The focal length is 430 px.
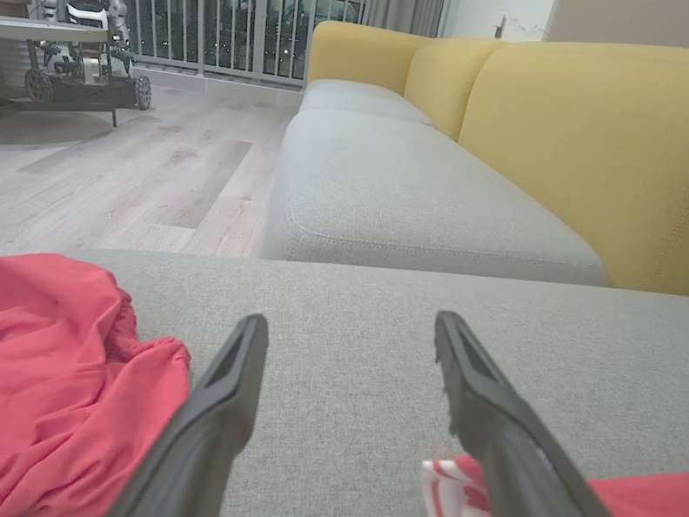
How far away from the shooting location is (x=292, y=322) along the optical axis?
33.8 cm

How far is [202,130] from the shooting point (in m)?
2.500

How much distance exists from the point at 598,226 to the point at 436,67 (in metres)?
1.574

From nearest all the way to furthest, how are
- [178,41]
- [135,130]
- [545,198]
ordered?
[545,198] → [135,130] → [178,41]

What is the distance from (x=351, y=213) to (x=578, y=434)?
46.0 cm

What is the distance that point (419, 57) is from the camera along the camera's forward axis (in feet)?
8.172

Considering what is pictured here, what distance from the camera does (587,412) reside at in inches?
11.15

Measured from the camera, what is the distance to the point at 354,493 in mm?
212

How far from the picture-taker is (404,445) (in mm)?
241

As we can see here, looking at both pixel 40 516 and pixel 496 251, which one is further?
pixel 496 251

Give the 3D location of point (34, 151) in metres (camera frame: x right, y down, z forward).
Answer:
(-1.284, -0.443, 1.770)

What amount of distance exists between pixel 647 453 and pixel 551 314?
0.165 metres

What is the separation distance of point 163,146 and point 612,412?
222.3 centimetres

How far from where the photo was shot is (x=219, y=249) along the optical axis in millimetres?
1250

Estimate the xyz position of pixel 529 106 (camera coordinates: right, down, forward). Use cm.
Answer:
(48.7, -40.0, 113.6)

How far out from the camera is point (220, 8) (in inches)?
142.14

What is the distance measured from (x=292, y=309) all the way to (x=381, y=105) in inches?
67.80

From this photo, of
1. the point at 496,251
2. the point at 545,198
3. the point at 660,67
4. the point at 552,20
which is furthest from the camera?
the point at 552,20

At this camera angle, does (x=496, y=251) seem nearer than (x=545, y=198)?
Yes

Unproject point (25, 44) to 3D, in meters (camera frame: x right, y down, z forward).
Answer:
(-1.941, -1.304, 2.614)

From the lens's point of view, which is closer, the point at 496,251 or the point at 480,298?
the point at 480,298

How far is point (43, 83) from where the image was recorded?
7.982 ft

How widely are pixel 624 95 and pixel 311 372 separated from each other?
2.726 feet
